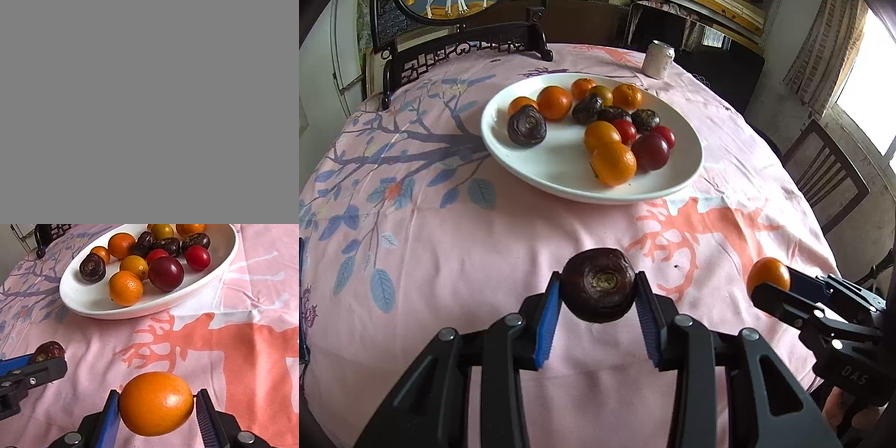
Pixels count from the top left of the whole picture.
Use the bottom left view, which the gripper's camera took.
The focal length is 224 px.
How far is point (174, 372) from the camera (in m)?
0.193
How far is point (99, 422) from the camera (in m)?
0.089
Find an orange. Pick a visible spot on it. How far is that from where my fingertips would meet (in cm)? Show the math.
Where the fingertips would meet: at (162, 400), depth ≈ 12.9 cm
Orange: at (156, 408), depth ≈ 10.4 cm
Forward = object depth − fingertip depth = 10.4 − 12.9 = -2.5 cm
Right of the fingertips ≈ -0.3 cm
Down from the fingertips ≈ -0.3 cm
Distance = √(forward² + right² + down²) = √((-2.5)² + (-0.3)² + (-0.3)²) = 2.5 cm
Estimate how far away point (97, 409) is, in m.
0.190
